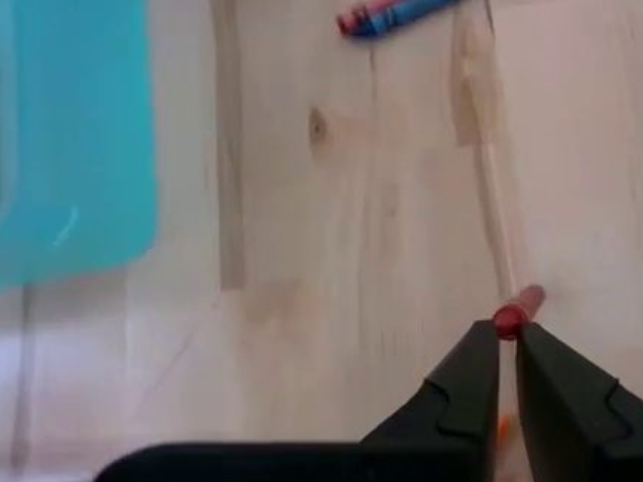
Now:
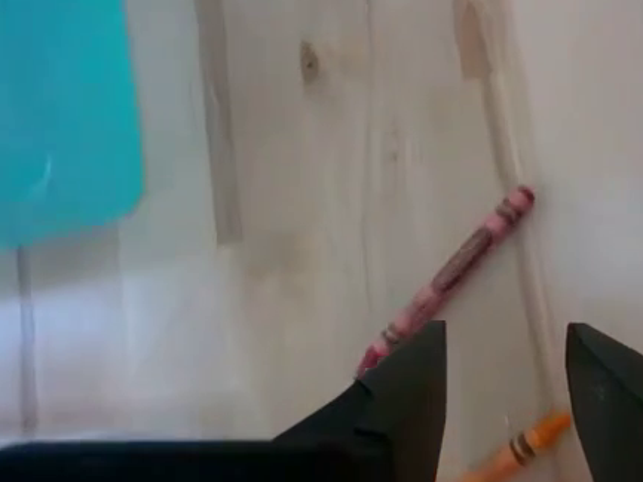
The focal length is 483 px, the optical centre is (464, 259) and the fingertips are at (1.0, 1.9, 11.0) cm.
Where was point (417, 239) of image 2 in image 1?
[410, 289]
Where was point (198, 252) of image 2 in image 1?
[202, 296]
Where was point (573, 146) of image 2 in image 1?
[555, 209]
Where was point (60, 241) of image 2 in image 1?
[68, 279]
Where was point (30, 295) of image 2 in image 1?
[32, 331]
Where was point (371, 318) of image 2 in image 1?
[365, 363]
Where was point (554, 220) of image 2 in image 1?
[537, 277]
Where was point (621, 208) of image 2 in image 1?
[597, 268]
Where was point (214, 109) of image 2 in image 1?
[226, 166]
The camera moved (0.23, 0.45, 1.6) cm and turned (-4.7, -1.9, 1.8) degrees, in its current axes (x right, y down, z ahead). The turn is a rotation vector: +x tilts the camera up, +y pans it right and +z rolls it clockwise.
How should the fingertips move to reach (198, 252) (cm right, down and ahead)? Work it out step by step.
Match in image 1: (202, 296)
Lens distortion: small
Corrected for the turn = (202, 296) rotated by (4.7, 1.9, -1.8) degrees = (224, 264)
Disparity in x = 224 − 198 = 26 px
Pixels from centre = 224 − 464 = -240 px
Depth = (focal length × move right − pixels from centre × move ahead) / disparity = (483 × 0.23 − (-240) × 1.6) / 26 = (111.09 − (-384)) / 26 = 495.09 / 26 = 19.0 cm
Right of the camera = (x − centre x) × depth / focal length = (198 − 464) × 19.0 / 483 = -10.5 cm
Down from the camera = (y − centre y) × depth / focal length = (252 − 259) × 19.0 / 483 = -0.3 cm
From the fingertips = (right, down, depth) − fingertips = (-10.5, -0.3, 19.0) − (1.0, 1.9, 11.0) = (-11.5, -2.2, 8.0) cm
If I closed now, would that point be between the fingertips? no
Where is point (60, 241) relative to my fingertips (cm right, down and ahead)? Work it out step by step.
Match in image 1: (68, 279)
Lens distortion: small
Corrected for the turn = (68, 279) rotated by (4.7, 1.9, -1.8) degrees = (95, 251)
Disparity in x = 95 − 60 = 35 px
Pixels from centre = 95 − 464 = -369 px
Depth = (focal length × move right − pixels from centre × move ahead) / disparity = (483 × 0.23 − (-369) × 1.6) / 35 = (111.09 − (-590.4)) / 35 = 701.49 / 35 = 20.0 cm
Right of the camera ≈ -17.0 cm
Down from the camera ≈ -0.8 cm
From the fingertips = (right, down, depth) − fingertips = (-17.0, -0.8, 20.0) − (1.0, 1.9, 11.0) = (-18.0, -2.7, 9.0) cm
If I closed now, would that point be between the fingertips? no
